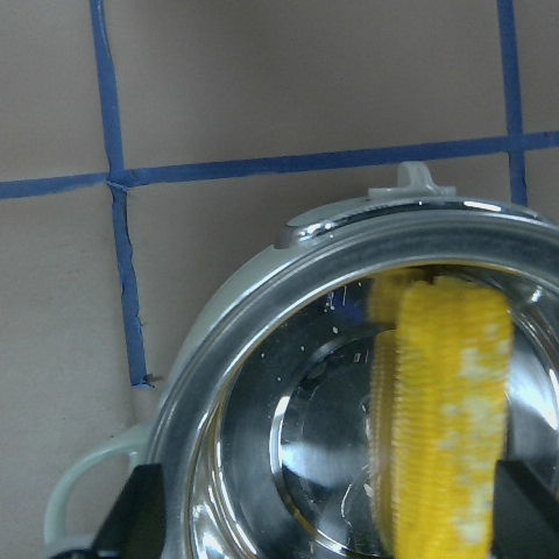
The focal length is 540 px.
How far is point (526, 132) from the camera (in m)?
0.345
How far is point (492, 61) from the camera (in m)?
0.340
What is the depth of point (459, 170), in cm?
34.3
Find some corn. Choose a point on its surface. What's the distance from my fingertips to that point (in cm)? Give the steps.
Where the fingertips would meet: at (324, 474), depth ≈ 16.0 cm
Corn: at (438, 396), depth ≈ 22.8 cm
Ahead = object depth − fingertip depth = 22.8 − 16.0 = 6.8 cm
Right of the fingertips ≈ 5.3 cm
Down from the fingertips ≈ -0.8 cm
Distance = √(ahead² + right² + down²) = √(6.8² + 5.3² + (-0.8)²) = 8.7 cm
